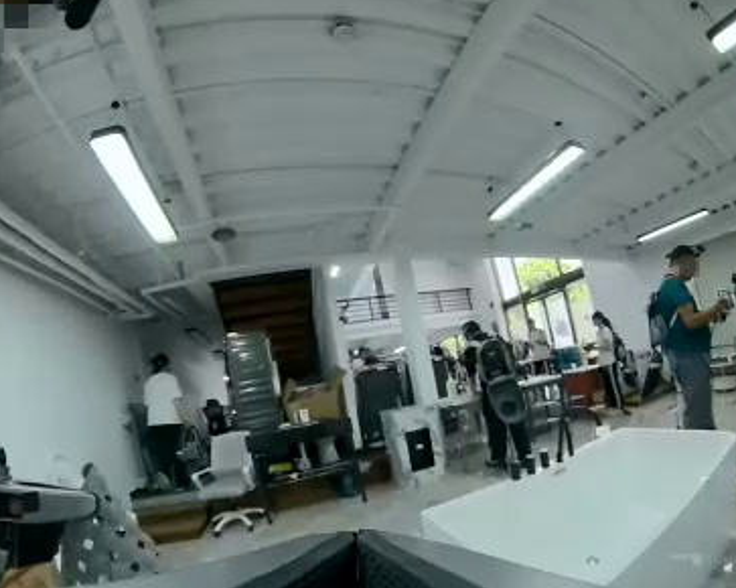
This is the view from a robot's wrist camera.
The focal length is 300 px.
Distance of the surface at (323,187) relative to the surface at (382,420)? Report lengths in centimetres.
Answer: 247.1 centimetres.
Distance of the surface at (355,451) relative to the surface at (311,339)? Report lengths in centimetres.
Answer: 161.5 centimetres.
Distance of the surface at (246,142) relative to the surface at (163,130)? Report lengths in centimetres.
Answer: 61.0 centimetres.
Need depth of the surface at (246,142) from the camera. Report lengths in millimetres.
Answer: 2183 millimetres.
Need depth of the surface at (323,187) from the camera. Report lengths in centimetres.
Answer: 288.8 centimetres.
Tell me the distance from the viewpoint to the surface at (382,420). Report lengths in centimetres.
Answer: 319.3 centimetres.
